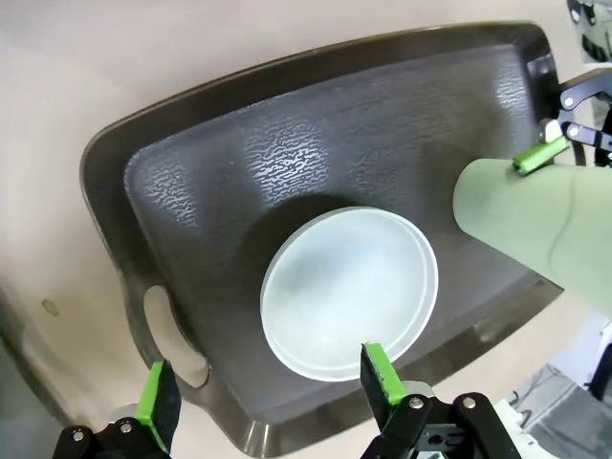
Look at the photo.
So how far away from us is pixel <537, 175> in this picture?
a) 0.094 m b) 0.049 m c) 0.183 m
c
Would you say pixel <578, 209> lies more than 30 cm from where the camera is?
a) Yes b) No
b
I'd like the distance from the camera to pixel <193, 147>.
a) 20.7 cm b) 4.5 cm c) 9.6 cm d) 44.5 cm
a
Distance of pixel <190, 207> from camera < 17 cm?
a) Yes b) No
b
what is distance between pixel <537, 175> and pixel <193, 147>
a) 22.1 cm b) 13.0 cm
a
